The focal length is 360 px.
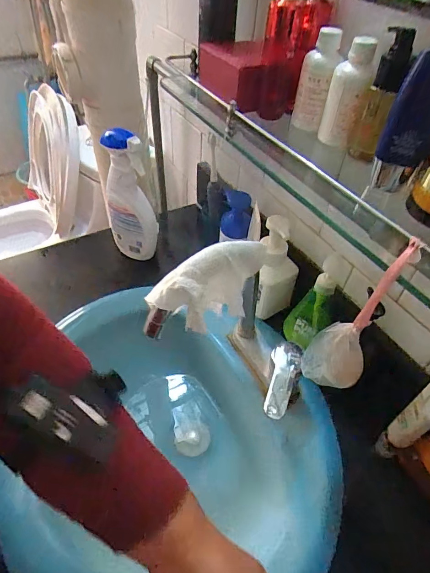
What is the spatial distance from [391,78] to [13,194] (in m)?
1.95

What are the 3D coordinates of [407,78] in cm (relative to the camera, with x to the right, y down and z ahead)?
(16.0, -17.3, 30.3)

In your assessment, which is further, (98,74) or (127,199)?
(98,74)

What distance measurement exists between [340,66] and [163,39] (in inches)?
22.14

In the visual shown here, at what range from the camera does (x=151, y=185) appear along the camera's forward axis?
1.00 metres

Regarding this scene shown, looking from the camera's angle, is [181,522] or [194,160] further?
[194,160]

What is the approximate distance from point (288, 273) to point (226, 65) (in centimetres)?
30.1

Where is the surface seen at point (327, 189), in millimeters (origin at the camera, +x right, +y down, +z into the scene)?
(137, -118, 441)

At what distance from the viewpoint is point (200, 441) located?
2.056ft

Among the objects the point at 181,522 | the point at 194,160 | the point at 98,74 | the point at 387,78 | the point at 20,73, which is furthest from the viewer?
the point at 20,73

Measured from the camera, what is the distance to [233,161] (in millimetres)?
742

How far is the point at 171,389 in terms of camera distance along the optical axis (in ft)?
2.12

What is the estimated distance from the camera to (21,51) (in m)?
1.57

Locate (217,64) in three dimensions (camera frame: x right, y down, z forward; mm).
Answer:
(3, -283, 465)

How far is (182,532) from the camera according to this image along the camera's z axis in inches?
10.58

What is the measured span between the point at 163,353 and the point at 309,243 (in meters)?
0.31

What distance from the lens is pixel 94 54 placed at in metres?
0.70

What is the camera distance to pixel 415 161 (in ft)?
1.11

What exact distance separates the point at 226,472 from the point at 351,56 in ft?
1.92

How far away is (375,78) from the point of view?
355 mm

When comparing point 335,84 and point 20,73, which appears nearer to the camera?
point 335,84

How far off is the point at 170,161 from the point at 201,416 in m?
0.62

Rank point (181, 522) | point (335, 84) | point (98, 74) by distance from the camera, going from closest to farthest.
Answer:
point (181, 522) < point (335, 84) < point (98, 74)
